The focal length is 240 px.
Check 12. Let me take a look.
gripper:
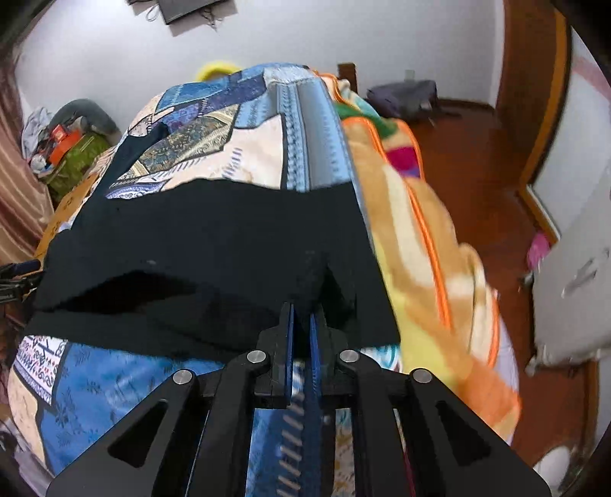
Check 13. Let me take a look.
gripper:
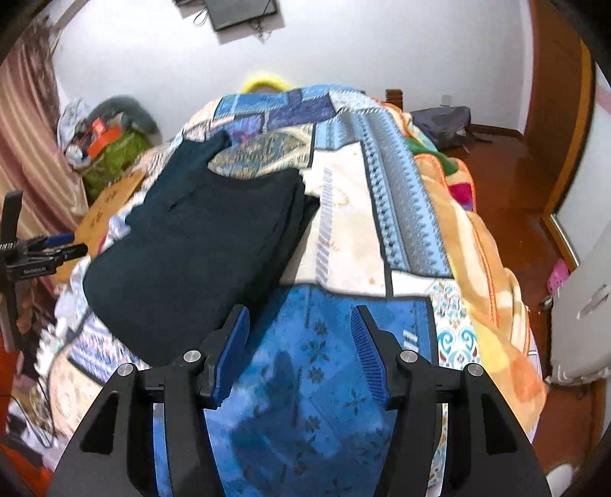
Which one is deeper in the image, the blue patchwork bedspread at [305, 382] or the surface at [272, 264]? the surface at [272, 264]
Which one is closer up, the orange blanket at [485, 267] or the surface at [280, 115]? the orange blanket at [485, 267]
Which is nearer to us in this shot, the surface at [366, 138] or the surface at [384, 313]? the surface at [384, 313]
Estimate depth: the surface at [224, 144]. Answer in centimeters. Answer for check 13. 56.5 centimeters
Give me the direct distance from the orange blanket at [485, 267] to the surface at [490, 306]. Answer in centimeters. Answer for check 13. 4.8 centimeters
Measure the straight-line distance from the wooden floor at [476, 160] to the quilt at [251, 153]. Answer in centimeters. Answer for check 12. 131.2 centimeters
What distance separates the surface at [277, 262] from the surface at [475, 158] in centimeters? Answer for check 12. 141.3 centimeters
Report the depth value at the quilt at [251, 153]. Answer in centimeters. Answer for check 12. 30.1 centimeters
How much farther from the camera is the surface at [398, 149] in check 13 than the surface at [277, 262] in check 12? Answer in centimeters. 19.2 centimeters
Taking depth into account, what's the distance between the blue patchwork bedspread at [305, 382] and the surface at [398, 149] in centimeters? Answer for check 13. 37.6 centimeters
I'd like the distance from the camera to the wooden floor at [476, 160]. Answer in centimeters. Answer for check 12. 96.9 centimeters
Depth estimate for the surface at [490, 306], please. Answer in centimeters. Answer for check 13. 20.2 centimeters
